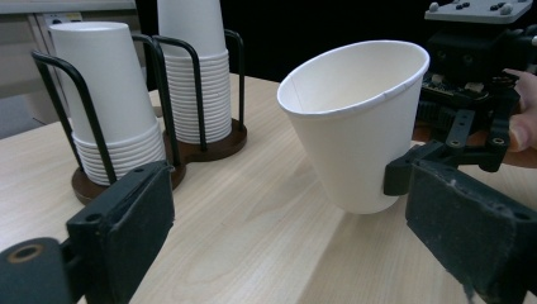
Measured across, the white paper cup seen at column 350, row 93 comes to 7 cm.
